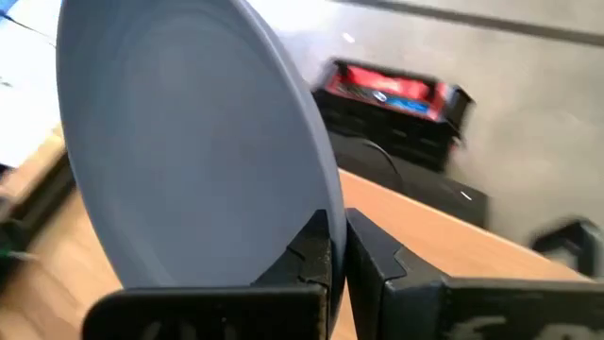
From where the picture was taken, the surface at (293, 263) is about 67 mm away.
From where the picture was taken, the surface at (152, 157) is about 153 mm away.
When the surface at (579, 61) and the surface at (384, 125) are compared by camera distance, the farther is the surface at (579, 61).
The camera sees the surface at (588, 169) at a depth of 1145 mm.
Seen from the camera, the surface at (481, 161) lies further off than the surface at (293, 260) by about 1184 mm.
The vector from the surface at (293, 260) to the surface at (588, 169) has a length of 1514 mm.
A straight line from the surface at (152, 157) to the surface at (384, 125) would be 994 mm long.
